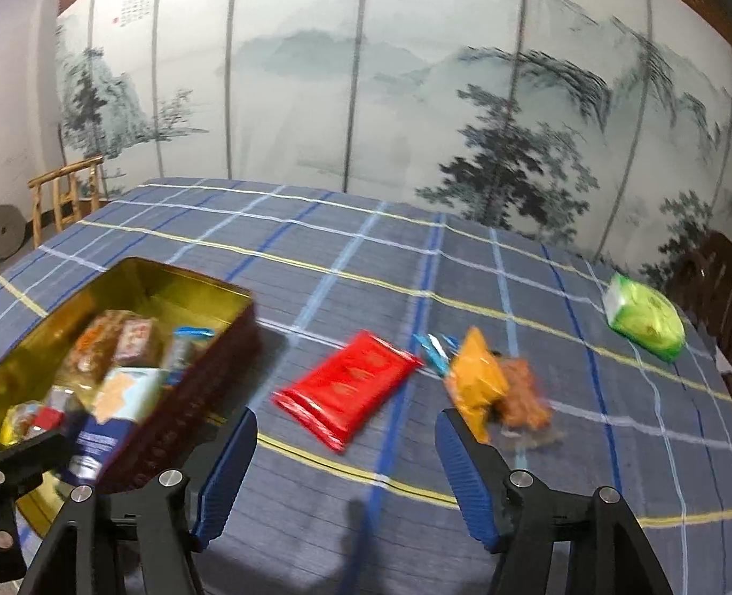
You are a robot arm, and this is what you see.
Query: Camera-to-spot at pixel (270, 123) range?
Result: The camera is separated from the spot at pixel (270, 123) by 105.4 cm.
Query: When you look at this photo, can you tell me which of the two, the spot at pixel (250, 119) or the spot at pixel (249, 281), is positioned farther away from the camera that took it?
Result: Checking the spot at pixel (250, 119) against the spot at pixel (249, 281), the farther from the camera turns out to be the spot at pixel (250, 119).
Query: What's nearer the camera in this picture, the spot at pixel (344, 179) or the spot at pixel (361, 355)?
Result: In this photo, of the spot at pixel (344, 179) and the spot at pixel (361, 355), the one closer to the camera is the spot at pixel (361, 355).
